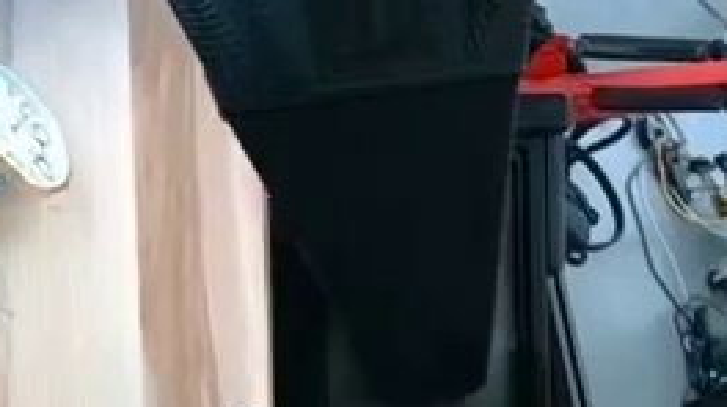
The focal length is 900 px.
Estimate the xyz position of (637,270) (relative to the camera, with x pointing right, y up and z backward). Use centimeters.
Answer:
(91.7, -23.1, -302.5)

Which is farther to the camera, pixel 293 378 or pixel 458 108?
pixel 293 378

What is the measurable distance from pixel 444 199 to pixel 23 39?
0.242 meters

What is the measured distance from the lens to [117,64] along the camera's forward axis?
12.33 inches

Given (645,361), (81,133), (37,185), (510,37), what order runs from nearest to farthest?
(510,37) < (37,185) < (81,133) < (645,361)

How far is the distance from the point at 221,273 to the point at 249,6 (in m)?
0.249

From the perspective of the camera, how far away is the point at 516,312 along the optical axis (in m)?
0.100

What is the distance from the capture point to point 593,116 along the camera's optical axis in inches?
14.75

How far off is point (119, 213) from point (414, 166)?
225 millimetres

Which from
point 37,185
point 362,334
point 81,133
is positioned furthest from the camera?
point 81,133

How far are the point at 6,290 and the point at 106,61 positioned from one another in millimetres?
97

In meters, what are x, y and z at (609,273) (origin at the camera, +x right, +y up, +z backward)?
(0.775, -0.226, -2.844)

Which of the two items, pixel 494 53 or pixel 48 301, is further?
pixel 48 301

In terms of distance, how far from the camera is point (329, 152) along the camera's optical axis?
3.01 inches

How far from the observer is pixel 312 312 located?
0.325 feet

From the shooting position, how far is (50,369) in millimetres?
246

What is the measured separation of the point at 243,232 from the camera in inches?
12.87

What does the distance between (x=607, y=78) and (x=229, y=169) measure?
0.155 metres

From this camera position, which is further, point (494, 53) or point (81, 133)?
point (81, 133)

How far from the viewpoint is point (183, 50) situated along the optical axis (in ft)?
1.121

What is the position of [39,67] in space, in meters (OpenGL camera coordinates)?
(-0.103, 0.043, -0.288)

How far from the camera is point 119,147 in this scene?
0.299 metres
